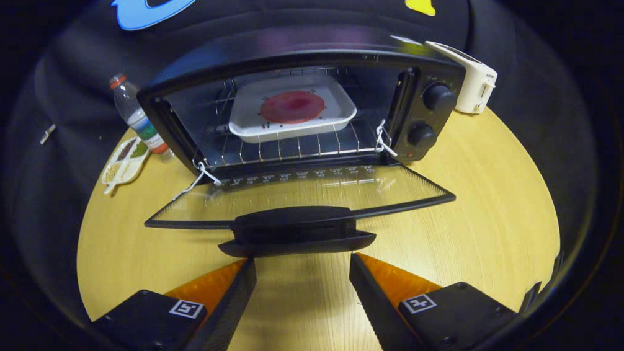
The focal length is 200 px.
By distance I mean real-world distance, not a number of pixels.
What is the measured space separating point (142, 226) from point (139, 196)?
0.080m

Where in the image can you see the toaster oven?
(303, 107)

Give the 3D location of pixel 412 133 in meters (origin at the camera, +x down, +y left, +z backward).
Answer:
(-0.058, -0.122, -0.213)

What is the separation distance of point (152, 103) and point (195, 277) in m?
0.227

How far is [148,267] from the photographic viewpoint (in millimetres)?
176

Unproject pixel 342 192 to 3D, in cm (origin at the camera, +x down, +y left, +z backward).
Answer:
(2.6, -4.1, -26.4)

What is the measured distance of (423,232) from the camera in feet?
0.711

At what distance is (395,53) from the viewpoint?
0.417 ft

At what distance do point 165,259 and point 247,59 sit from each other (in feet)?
0.939

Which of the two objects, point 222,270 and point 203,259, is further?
point 203,259

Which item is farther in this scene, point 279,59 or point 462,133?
point 462,133

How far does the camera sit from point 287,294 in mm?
173

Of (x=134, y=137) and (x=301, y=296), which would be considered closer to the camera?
(x=301, y=296)

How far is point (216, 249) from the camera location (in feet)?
0.690

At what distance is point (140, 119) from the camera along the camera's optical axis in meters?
0.232

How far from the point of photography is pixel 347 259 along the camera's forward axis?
0.661ft

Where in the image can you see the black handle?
[296,232]

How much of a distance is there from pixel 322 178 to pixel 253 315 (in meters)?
0.221

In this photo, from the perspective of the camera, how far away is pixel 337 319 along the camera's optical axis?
0.150 meters
